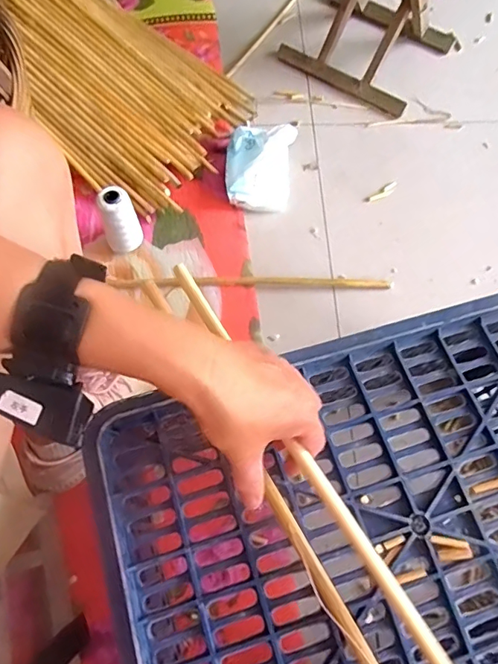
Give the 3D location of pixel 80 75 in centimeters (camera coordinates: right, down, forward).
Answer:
(-28.4, -43.4, 81.5)

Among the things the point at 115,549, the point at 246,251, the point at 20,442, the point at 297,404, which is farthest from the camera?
the point at 246,251

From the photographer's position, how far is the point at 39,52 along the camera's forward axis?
32.30 inches

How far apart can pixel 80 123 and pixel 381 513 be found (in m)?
0.748

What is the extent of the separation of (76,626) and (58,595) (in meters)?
0.112

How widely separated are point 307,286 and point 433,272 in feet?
0.708

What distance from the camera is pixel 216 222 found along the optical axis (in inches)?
31.51

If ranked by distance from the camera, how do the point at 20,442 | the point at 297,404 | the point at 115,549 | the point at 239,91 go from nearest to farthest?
the point at 297,404, the point at 115,549, the point at 20,442, the point at 239,91

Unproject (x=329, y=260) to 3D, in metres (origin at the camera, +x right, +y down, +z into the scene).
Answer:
(0.133, -0.119, 0.805)

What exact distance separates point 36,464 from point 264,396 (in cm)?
39.8

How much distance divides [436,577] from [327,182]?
66.3 centimetres

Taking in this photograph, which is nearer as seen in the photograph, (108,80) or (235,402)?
(235,402)

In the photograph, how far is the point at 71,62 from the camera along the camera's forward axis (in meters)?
0.821

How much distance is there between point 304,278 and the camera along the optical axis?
772 millimetres

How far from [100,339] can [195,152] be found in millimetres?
641

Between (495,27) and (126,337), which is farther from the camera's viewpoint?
(495,27)

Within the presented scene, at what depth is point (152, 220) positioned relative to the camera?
0.798m

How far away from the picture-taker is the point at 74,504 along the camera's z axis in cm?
64.2

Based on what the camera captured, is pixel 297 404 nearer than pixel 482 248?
Yes

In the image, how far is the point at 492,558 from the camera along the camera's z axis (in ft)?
1.242

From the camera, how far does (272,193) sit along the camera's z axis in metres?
0.820

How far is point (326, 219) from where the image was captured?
83.1 cm

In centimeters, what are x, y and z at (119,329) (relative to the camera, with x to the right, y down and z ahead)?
(-7.0, -0.1, 26.3)
